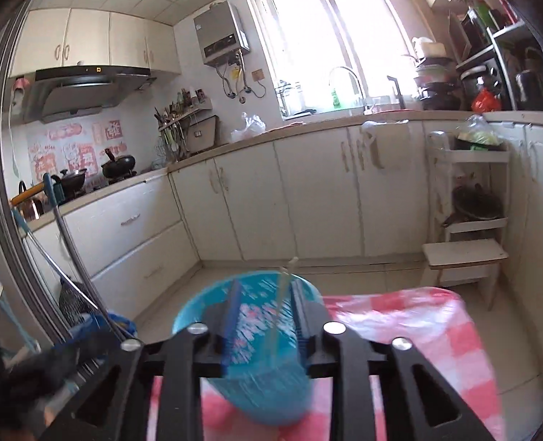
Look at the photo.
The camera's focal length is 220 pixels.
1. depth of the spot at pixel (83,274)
15.1 in
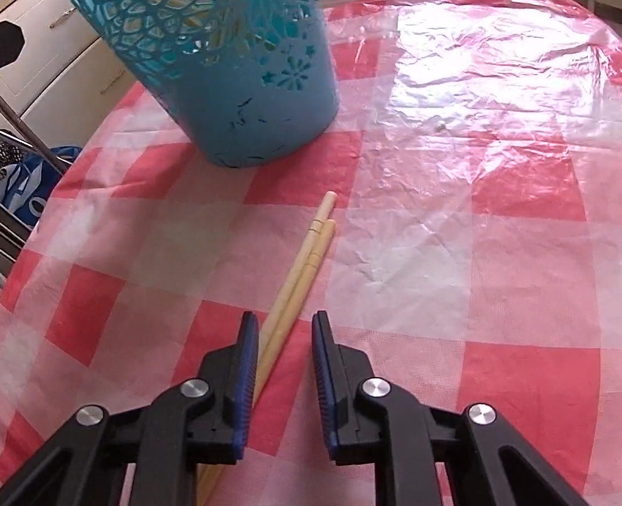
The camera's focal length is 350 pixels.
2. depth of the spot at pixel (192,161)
8.3 in
